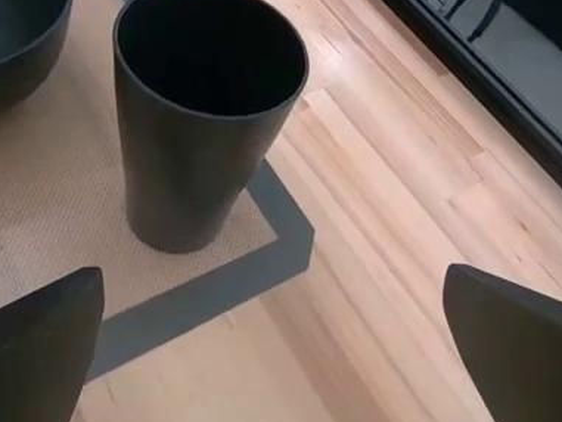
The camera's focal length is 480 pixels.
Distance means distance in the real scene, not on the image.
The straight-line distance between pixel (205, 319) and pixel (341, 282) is 8.8 centimeters.
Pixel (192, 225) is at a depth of 24.6 centimeters.
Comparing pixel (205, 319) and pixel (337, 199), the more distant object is pixel (337, 199).
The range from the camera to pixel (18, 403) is 6.9 centimeters.
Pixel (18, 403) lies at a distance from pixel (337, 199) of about 27.5 centimeters.
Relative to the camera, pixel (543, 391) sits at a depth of 8.3 centimeters.
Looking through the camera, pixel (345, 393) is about 26.5 centimeters away.
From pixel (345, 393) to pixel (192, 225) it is 12.3 centimeters.
